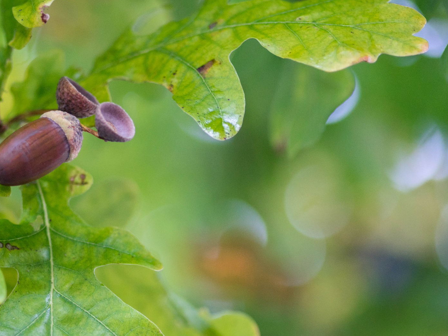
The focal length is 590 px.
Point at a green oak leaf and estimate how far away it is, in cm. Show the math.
Position in the image: (275, 29)
Edges: (81, 84), (415, 10)
Size in pixels = sqrt((415 - 81)^2 + (84 - 10)^2) = 342 px
Actual size: about 10.1 cm
Distance from the camera = focal length * actual size / size in pixels = 590 * 10.1 / 342 = 17.4 cm
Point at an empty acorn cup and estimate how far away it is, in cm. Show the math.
Position in the image: (75, 99)
Edges: (57, 85), (93, 113)
Size in pixels = sqrt((93 - 57)^2 + (113 - 85)^2) = 46 px
Actual size: about 1.3 cm
Distance from the camera = focal length * actual size / size in pixels = 590 * 1.3 / 46 = 16.7 cm
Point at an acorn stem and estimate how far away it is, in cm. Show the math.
Position in the image: (26, 116)
Edges: (5, 124), (52, 109)
Size in pixels = sqrt((52 - 5)^2 + (124 - 109)^2) = 49 px
Actual size: about 1.6 cm
Distance from the camera = focal length * actual size / size in pixels = 590 * 1.6 / 49 = 19.3 cm
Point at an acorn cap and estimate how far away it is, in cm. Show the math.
Position in the image: (68, 129)
Edges: (56, 110), (80, 151)
Size in pixels = sqrt((80 - 56)^2 + (151 - 110)^2) = 48 px
Actual size: about 1.3 cm
Distance from the camera = focal length * actual size / size in pixels = 590 * 1.3 / 48 = 16.0 cm
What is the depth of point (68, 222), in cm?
17.9
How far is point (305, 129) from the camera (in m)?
0.255
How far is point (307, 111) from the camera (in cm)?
25.6
